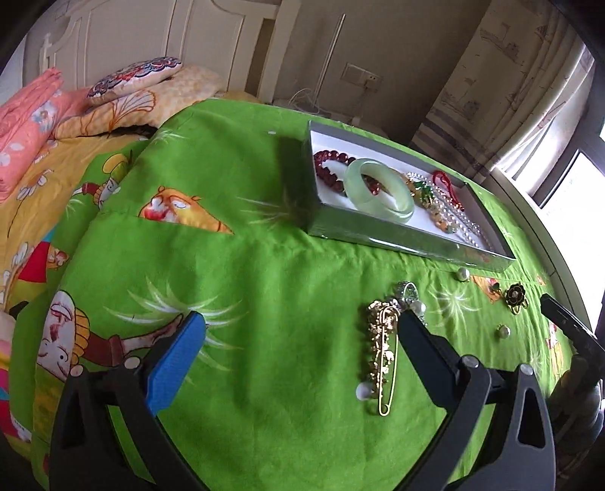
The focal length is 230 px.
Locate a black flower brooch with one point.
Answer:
(516, 294)

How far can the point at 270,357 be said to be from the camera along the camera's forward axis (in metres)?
0.11

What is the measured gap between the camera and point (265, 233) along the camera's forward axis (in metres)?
0.16

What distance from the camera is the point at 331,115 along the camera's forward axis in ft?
2.79

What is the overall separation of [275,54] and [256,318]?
983 mm

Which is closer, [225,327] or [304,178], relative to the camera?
[225,327]

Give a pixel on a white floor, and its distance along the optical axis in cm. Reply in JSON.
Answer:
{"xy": [426, 221], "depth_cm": 23.8}

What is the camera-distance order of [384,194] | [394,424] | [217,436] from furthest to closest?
[384,194], [394,424], [217,436]

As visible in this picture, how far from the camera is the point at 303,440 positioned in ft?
0.29

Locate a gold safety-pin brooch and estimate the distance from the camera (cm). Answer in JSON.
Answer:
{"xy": [383, 351], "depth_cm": 12.7}

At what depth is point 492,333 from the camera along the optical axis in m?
0.16

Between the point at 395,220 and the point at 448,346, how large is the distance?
136mm

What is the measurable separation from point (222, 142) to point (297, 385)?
24.1cm

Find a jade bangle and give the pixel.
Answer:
(378, 189)

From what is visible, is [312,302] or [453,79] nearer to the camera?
[312,302]

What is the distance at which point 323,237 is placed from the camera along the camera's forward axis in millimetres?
177

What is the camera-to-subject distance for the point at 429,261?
197mm

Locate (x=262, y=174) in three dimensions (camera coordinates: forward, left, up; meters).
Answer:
(0.207, 0.036, 0.069)

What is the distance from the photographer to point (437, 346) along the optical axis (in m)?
0.07

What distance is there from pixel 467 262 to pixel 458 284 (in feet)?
0.12

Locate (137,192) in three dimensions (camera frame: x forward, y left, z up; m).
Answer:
(0.149, 0.132, 0.045)
